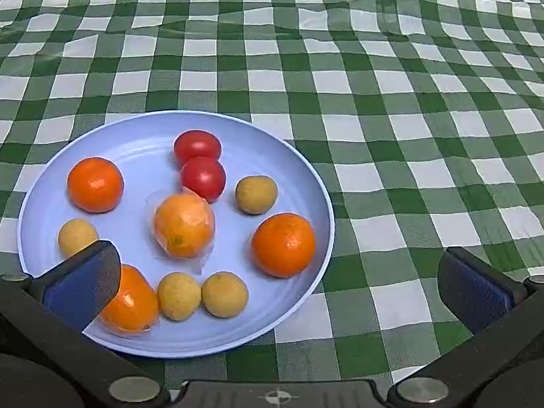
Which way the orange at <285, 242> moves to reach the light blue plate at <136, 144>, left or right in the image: left.
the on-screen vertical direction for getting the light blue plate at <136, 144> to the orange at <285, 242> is down
